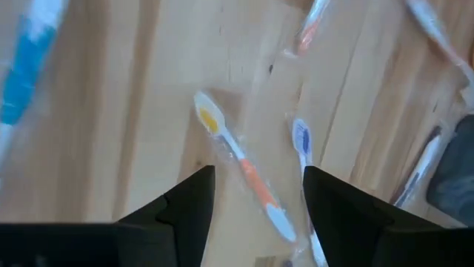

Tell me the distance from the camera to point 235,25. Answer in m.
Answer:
~0.172m
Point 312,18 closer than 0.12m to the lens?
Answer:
No
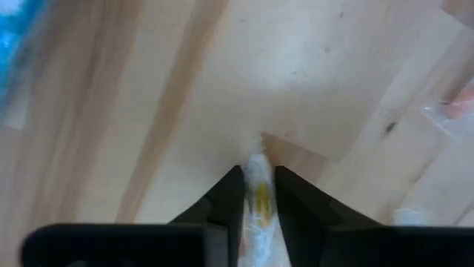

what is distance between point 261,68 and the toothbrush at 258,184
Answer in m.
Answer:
~0.049m
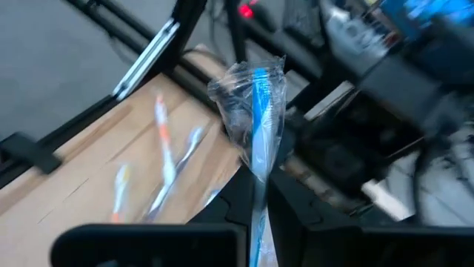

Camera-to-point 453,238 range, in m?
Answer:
~0.035m
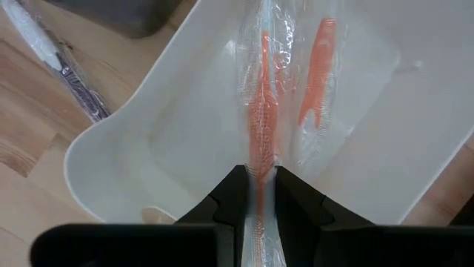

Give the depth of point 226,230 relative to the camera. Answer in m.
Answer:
~0.047m
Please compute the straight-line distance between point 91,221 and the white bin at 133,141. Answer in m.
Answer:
~0.076m
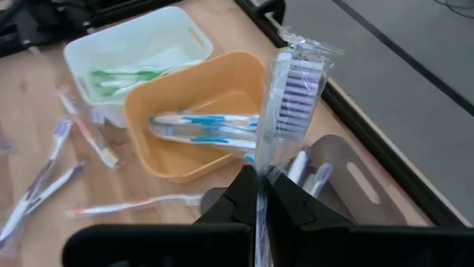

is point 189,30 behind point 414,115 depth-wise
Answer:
No
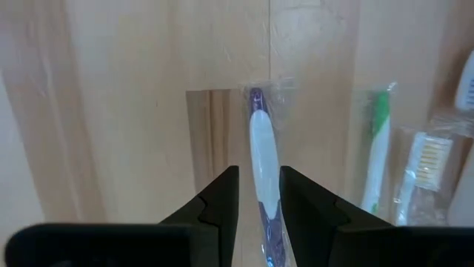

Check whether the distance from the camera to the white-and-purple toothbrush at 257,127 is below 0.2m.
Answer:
Yes
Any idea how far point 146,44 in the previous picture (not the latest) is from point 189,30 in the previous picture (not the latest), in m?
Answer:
~0.088m
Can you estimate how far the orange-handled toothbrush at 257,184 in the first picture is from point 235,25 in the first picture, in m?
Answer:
~0.131m
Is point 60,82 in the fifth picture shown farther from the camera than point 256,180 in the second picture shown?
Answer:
Yes
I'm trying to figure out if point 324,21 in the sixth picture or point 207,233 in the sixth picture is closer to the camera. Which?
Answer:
Point 207,233 in the sixth picture
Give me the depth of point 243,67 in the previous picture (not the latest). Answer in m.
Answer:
~0.378m
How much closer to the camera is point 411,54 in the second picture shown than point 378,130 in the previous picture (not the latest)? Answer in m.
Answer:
0.289m
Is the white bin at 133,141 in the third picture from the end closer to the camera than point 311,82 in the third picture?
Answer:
Yes
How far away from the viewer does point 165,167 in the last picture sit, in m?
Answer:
~0.133m
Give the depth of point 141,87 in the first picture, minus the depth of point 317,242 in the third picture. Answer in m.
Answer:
0.109m
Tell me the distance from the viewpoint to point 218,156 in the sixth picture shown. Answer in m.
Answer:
~0.132m
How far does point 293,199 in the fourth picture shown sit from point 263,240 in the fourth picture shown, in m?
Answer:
~0.036m
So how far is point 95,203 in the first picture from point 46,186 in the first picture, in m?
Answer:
~0.032m
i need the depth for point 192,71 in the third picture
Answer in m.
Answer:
~0.501m
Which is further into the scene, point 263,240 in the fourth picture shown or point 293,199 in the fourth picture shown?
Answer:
Point 263,240 in the fourth picture shown
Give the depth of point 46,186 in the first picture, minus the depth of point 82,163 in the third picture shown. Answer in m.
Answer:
-0.144m
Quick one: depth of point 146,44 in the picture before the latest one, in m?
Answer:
~0.433m
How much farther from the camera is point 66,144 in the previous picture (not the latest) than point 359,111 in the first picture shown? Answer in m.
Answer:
0.139m
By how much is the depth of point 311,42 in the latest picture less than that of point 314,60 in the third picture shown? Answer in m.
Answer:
0.673m
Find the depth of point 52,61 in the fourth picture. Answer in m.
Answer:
~0.169m
